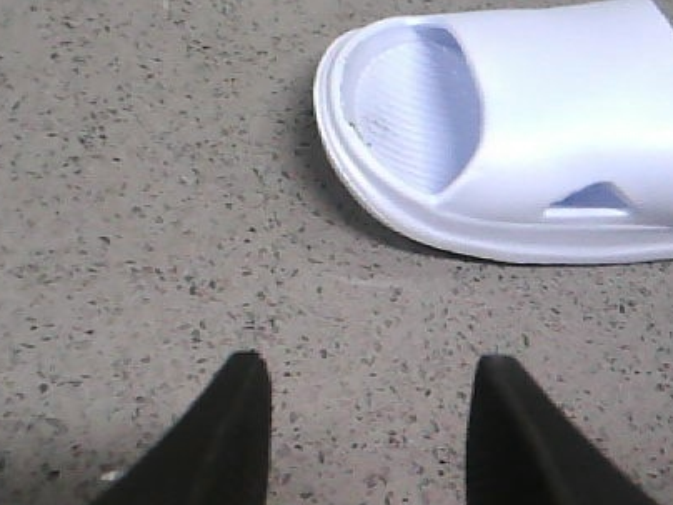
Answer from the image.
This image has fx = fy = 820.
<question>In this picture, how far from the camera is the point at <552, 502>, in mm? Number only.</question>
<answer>82</answer>
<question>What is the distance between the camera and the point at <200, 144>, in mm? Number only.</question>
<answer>265</answer>
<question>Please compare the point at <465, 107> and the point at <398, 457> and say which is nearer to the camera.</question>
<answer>point at <398, 457></answer>
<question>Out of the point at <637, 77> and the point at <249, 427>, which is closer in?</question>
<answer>point at <249, 427></answer>
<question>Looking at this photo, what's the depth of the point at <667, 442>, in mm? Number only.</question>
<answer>263</answer>
